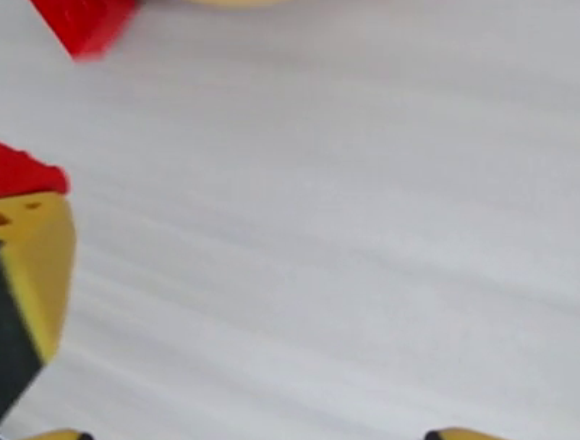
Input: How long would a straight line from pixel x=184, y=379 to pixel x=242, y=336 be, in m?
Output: ~0.049 m
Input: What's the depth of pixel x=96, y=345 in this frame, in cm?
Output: ~32.1 cm
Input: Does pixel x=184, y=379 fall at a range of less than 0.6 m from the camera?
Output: Yes
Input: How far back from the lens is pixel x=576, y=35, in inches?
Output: ~7.1 in
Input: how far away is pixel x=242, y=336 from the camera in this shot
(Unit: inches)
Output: ~10.8 in
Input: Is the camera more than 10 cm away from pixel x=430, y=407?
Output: Yes
